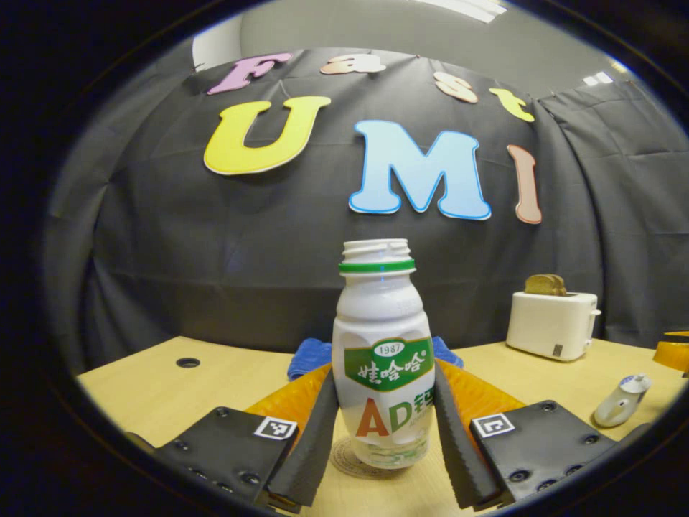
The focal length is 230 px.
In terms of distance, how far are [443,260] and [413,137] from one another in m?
0.424

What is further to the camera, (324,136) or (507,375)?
(324,136)

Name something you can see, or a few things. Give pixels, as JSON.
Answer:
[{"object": "teapot", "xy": [619, 403]}, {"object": "round woven coaster", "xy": [349, 460]}]

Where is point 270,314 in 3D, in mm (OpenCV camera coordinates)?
(-187, 153, 532)

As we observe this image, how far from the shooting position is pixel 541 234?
0.563 metres

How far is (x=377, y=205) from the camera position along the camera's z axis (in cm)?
55.3

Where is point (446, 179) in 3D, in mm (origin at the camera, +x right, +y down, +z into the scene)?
(277, -255, 564)

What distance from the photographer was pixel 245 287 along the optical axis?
1.756ft

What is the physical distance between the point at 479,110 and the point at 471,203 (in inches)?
20.33

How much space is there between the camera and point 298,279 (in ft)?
1.767

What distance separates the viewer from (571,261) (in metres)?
0.557

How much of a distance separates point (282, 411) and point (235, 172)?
647mm

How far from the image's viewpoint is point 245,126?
0.566 m

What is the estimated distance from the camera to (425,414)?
105mm

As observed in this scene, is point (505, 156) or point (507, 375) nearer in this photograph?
point (507, 375)

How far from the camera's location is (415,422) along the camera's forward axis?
100mm

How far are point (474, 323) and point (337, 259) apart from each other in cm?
42.1

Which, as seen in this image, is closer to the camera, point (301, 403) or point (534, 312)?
point (301, 403)
